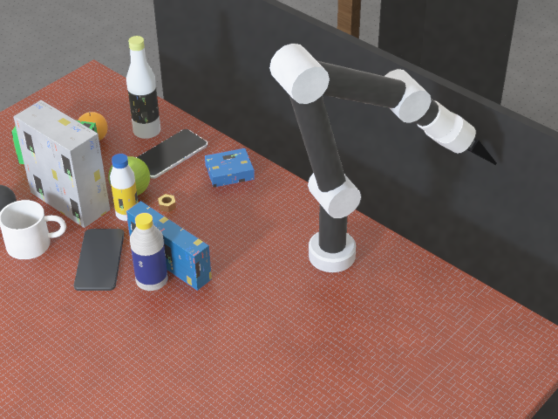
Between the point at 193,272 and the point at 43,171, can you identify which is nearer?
the point at 193,272

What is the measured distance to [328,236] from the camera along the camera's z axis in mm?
1903

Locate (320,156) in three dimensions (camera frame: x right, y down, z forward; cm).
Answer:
(7.0, -8.9, 175.5)

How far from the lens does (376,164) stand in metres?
2.289

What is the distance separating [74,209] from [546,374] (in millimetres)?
933

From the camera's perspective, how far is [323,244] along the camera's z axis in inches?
75.84

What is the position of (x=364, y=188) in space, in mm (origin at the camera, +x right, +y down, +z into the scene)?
(193, -47, 2363)

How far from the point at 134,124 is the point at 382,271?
65.0 centimetres

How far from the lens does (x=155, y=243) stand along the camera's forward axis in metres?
1.845

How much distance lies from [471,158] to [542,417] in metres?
0.669

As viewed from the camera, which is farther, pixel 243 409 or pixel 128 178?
pixel 128 178

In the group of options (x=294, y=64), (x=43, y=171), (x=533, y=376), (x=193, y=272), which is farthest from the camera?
(x=43, y=171)

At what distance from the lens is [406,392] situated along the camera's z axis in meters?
1.737

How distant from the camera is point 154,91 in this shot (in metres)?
2.181

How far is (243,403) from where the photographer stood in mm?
1723

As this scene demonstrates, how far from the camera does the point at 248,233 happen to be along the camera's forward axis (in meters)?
2.022

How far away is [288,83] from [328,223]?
0.353m
